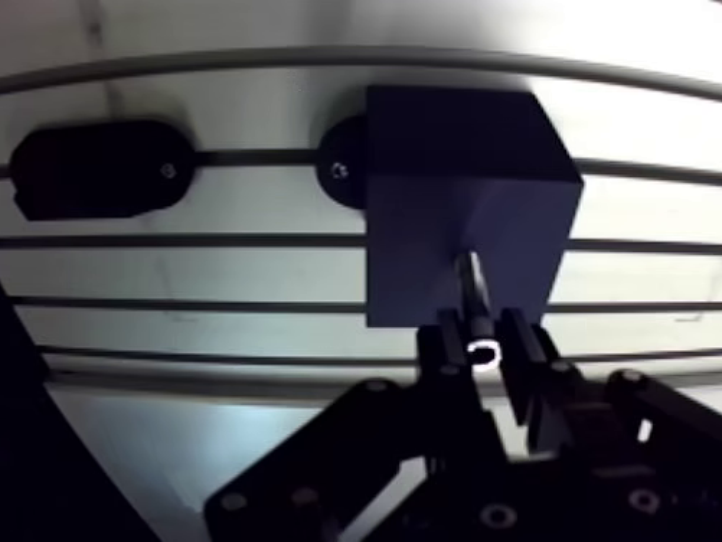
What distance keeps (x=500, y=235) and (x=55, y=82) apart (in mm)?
214

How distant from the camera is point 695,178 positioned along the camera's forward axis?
0.26 metres

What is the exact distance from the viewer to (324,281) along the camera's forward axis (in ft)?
1.01

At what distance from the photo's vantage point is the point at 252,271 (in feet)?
0.99

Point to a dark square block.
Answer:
[460, 188]

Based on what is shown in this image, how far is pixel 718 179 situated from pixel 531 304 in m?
0.15

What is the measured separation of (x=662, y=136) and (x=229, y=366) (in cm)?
29.6

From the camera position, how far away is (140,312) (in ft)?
1.07

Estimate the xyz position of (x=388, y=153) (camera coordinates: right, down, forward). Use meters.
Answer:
(0.009, -0.040, 0.185)

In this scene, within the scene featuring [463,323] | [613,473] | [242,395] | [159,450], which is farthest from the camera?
[159,450]

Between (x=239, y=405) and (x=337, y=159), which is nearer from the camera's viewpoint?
(x=337, y=159)

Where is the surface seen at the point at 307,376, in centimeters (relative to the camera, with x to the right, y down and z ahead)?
(-3.6, 7.1, 36.5)

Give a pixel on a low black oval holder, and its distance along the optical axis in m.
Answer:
[97, 170], 0.237 m

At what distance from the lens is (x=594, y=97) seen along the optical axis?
0.23 m

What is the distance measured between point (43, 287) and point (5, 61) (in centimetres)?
15.3

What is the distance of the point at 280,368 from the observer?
0.36m

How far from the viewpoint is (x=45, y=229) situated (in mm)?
281

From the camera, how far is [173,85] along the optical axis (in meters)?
0.23

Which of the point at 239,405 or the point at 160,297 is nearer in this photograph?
the point at 160,297
